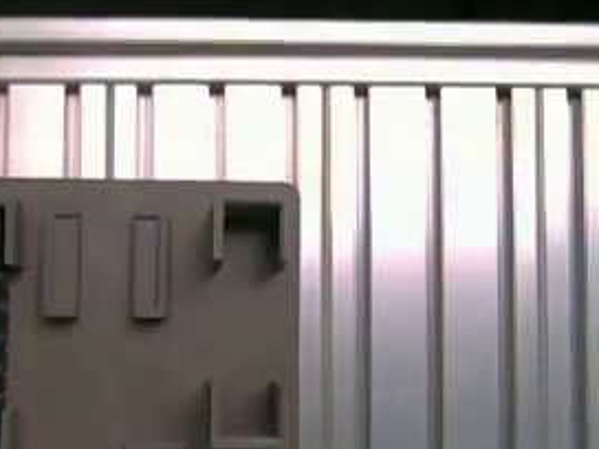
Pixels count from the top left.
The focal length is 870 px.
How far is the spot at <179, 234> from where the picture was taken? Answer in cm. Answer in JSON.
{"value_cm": 46.1}
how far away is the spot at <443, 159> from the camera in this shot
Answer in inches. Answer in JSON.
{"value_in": 19.5}
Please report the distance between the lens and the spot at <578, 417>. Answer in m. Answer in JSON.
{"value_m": 0.483}
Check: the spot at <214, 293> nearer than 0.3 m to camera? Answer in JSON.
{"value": false}
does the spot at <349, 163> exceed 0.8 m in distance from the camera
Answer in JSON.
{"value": false}
